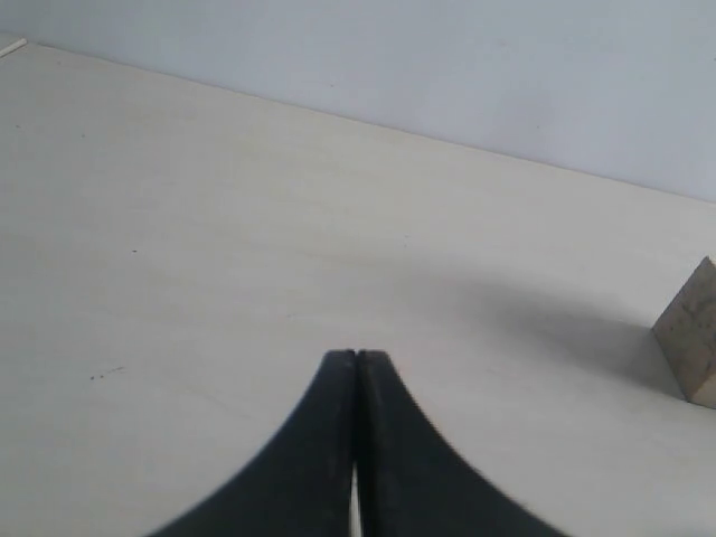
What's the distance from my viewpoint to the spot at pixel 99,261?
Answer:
About 15.3 in from the camera.
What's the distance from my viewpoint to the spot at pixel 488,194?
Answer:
About 23.8 in from the camera.
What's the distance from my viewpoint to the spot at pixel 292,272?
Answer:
About 16.7 in from the camera.
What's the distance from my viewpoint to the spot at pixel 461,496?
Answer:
About 2.6 in from the camera.
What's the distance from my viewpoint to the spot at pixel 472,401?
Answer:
About 14.2 in from the camera.
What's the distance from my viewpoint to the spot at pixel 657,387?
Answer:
About 16.1 in from the camera.
